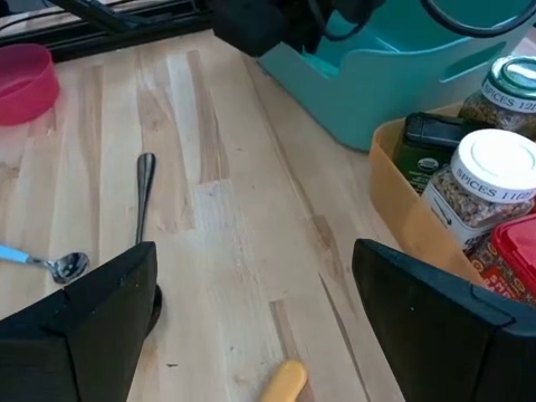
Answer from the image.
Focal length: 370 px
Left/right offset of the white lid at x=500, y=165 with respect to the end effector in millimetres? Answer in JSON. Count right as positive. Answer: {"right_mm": 135}
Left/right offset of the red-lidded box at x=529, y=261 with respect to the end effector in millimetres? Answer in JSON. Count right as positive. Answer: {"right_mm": 145}
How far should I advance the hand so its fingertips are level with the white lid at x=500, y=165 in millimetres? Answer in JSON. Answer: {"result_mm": 92}
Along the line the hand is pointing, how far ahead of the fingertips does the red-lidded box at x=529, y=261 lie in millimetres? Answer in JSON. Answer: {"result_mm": 67}
